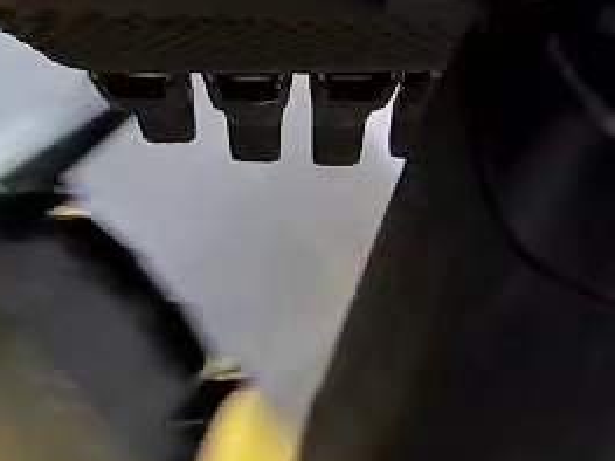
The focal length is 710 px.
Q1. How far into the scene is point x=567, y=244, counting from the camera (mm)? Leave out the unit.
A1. 59

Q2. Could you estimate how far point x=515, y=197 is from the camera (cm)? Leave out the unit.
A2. 6.0

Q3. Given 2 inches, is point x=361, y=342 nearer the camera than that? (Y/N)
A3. N.

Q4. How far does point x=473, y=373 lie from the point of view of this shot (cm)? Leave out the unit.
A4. 6.7

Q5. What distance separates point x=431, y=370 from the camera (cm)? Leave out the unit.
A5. 6.9

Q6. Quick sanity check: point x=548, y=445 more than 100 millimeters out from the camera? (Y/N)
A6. N.

